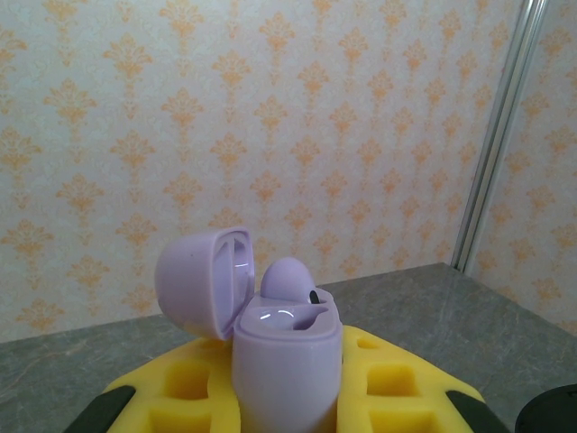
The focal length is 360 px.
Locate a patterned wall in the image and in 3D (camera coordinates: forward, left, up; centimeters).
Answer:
(343, 126), at (65.1, -10.8, 16.6)

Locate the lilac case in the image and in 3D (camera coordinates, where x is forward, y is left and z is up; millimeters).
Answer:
(287, 360), at (57, 0, -23)

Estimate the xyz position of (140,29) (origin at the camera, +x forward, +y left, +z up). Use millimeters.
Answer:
(465, 191, 249)

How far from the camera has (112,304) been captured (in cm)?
57.6

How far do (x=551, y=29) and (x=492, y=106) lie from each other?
16.9cm

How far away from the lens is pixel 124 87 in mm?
480

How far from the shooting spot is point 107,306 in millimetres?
573

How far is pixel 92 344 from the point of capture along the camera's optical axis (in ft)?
1.745

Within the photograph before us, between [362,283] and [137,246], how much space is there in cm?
47.1

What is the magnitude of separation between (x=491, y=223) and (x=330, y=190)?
45.1 centimetres

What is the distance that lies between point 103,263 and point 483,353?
639mm

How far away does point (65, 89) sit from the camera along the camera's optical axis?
17.83 inches

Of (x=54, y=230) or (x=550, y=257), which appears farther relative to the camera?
(x=550, y=257)

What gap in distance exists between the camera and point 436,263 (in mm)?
903

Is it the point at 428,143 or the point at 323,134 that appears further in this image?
the point at 428,143

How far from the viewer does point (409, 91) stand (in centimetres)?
68.8

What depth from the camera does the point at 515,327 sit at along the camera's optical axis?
26.34 inches

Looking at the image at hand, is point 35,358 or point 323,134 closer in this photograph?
point 35,358

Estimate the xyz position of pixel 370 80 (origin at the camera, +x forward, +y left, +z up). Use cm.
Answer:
(64.3, -15.8, 24.9)
